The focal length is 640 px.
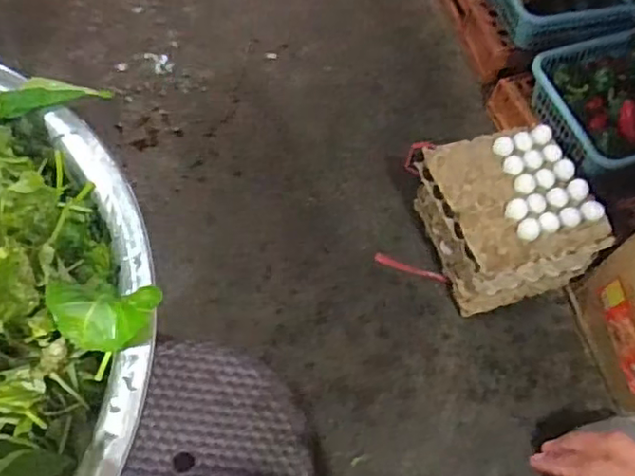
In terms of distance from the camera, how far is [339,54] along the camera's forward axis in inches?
63.96

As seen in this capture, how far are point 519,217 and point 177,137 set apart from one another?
0.81 meters

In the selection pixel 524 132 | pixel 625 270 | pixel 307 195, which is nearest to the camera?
pixel 625 270

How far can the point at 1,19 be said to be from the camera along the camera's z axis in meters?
1.62

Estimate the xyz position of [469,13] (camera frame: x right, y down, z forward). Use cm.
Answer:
(35.2, -52.0, 148.3)

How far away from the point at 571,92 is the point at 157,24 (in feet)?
3.57

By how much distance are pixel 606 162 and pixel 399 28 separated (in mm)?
632

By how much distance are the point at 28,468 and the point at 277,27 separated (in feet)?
4.71

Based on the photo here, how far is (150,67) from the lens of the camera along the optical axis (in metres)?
1.68

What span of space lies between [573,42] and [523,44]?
0.406ft

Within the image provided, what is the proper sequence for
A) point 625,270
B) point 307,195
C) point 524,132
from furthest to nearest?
point 307,195 → point 524,132 → point 625,270

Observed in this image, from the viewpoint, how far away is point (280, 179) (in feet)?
4.88

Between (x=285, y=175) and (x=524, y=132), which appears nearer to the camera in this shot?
(x=524, y=132)

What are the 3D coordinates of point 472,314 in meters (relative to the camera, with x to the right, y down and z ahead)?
(0.312, 0.154, 1.289)

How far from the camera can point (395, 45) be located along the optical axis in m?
1.59

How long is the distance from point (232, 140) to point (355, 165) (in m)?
0.31

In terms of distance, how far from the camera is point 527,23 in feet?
4.54

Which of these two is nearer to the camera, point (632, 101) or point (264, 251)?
point (632, 101)

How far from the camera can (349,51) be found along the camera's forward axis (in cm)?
162.6

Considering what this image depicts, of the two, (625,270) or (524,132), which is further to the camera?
(524,132)

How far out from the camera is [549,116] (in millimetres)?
1339

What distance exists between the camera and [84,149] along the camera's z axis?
19.31 inches

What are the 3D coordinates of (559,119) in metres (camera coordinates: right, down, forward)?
(0.496, -0.242, 1.312)
